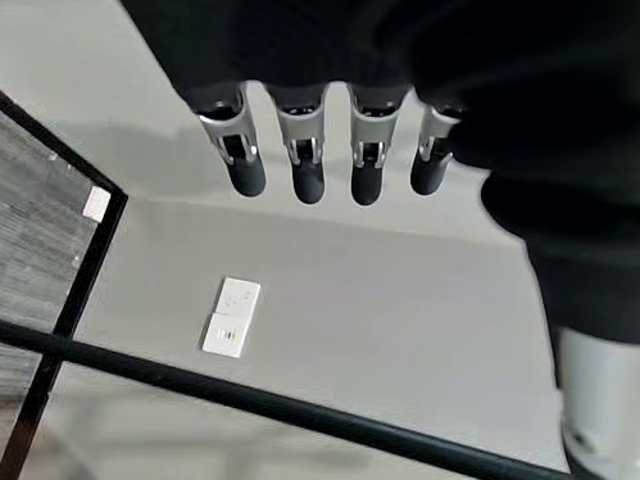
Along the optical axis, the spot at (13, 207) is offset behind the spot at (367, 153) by 695 mm.
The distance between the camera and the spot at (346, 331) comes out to 828 mm.
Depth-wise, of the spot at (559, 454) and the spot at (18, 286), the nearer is the spot at (559, 454).
